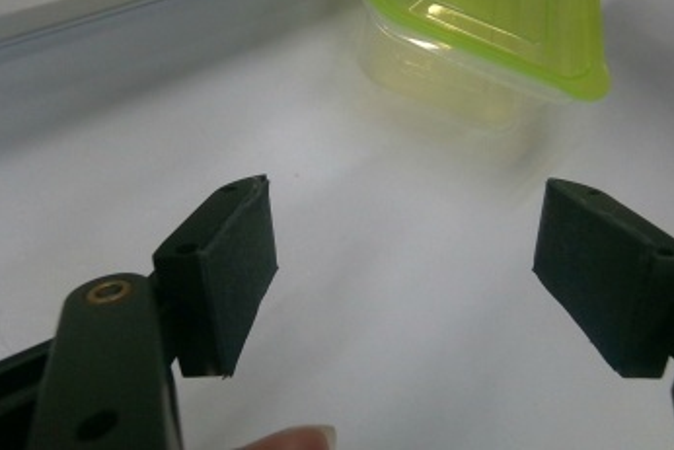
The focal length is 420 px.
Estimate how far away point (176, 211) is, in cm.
15.7
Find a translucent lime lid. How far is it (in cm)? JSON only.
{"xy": [528, 43], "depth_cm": 18.0}
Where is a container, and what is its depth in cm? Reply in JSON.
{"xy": [486, 47], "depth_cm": 16.6}
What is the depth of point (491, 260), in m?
0.19
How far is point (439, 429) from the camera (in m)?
0.15
